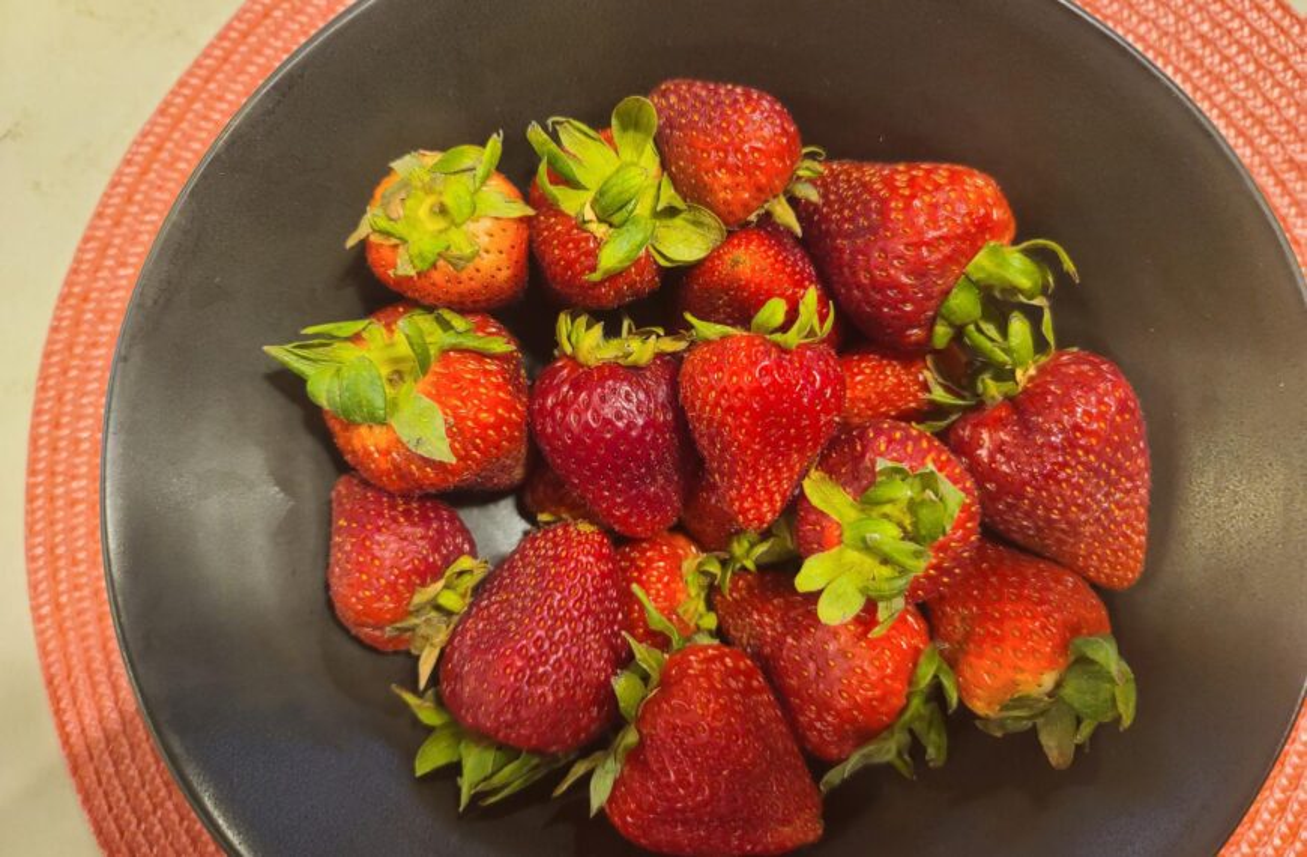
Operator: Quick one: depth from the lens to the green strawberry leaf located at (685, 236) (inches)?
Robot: Approximately 9.2 inches.
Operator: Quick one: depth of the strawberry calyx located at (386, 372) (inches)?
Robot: Approximately 8.9 inches.
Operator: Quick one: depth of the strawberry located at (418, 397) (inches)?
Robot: Approximately 8.7 inches.
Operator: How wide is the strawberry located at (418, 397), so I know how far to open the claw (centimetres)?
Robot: It measures about 3.5 centimetres.
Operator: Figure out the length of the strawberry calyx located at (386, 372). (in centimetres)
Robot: About 4.6 centimetres.
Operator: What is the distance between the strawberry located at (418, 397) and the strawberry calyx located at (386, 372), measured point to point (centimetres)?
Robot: Roughly 0.9 centimetres.
